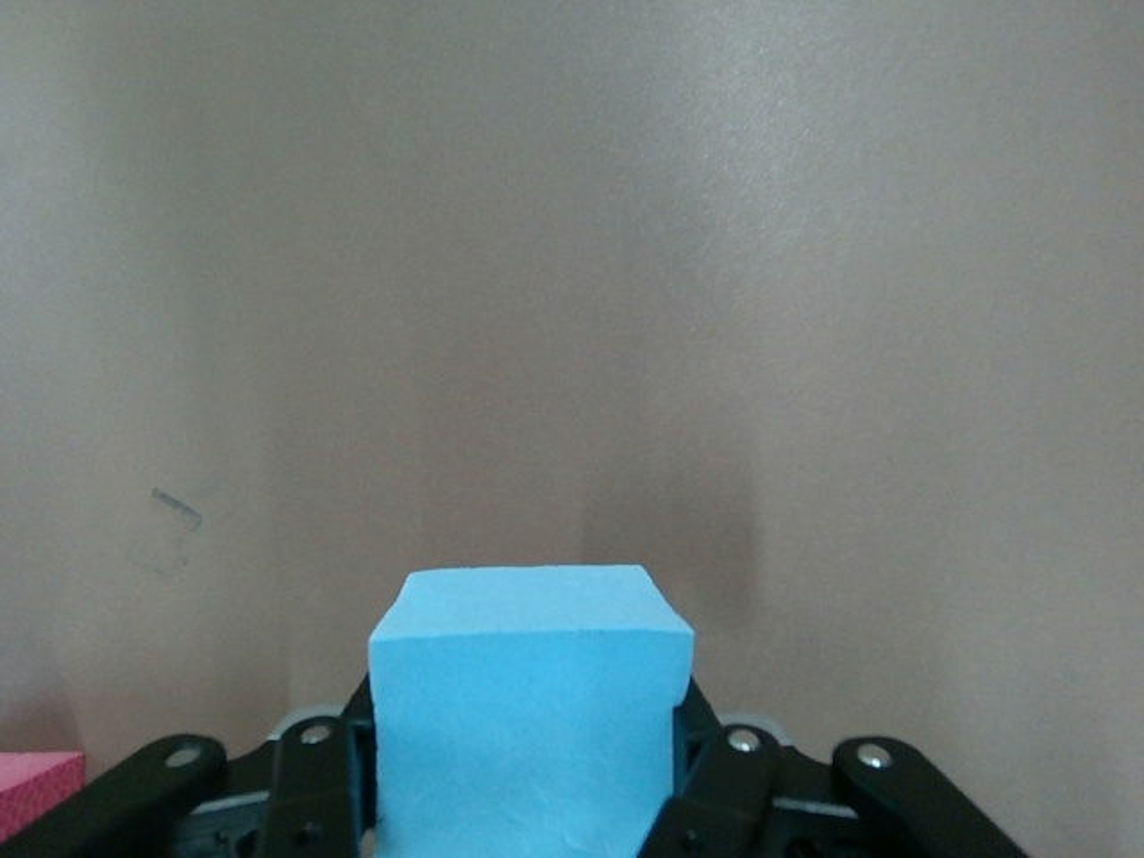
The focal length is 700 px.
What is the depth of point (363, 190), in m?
0.221
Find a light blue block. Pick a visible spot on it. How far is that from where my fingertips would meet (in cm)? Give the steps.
Where the fingertips would meet: pixel (534, 698), depth ≈ 16.4 cm
Light blue block: pixel (526, 687), depth ≈ 12.2 cm
Forward = object depth - fingertip depth = 12.2 - 16.4 = -4.2 cm
Right of the fingertips ≈ 0.1 cm
Down from the fingertips ≈ -1.8 cm
Distance = √(forward² + right² + down²) = √((-4.2)² + 0.1² + (-1.8)²) = 4.6 cm
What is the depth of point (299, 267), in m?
0.221
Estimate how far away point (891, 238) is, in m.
0.199
